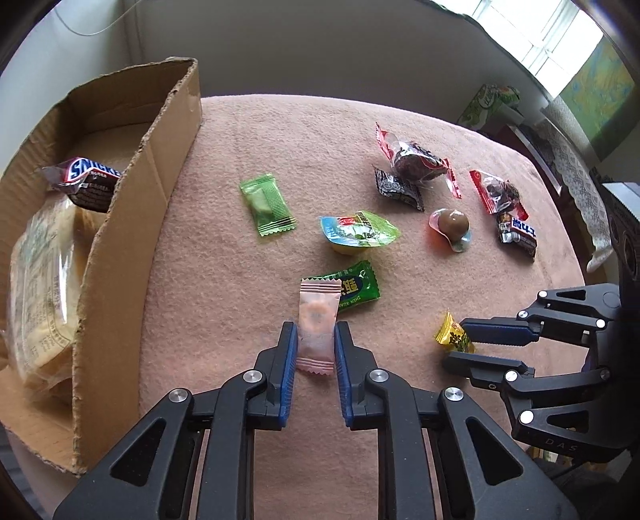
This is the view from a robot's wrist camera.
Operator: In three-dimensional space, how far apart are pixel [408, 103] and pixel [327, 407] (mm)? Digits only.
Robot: 883
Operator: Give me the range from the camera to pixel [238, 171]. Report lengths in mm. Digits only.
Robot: 161
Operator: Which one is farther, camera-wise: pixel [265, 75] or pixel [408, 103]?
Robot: pixel [408, 103]
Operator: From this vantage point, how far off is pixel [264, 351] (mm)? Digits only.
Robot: 96
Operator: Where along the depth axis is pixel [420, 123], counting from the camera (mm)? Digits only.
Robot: 240
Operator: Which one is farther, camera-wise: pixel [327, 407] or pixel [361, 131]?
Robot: pixel [361, 131]
